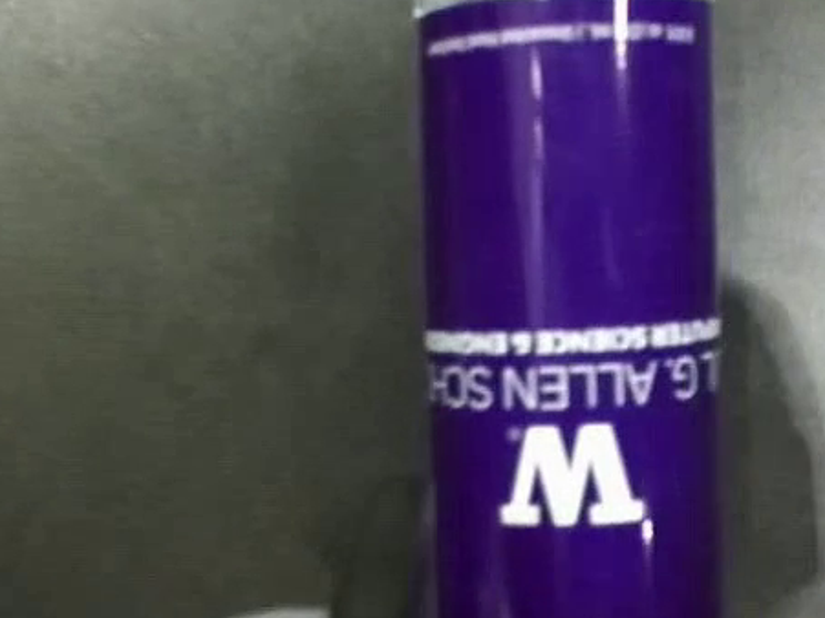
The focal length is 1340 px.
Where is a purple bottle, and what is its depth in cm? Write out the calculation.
Location: (573, 366)
Edge pixels: (427, 367), (719, 359)
Size in the image = sqrt((719 - 427)^2 + (367 - 359)^2) = 292 px
True size ≈ 4.4 cm
Depth = focal length * true size / size in the image = 1340 * 4.4 / 292 = 20.2 cm
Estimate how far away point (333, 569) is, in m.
0.245
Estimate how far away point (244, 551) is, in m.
0.244
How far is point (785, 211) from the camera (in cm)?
24.1
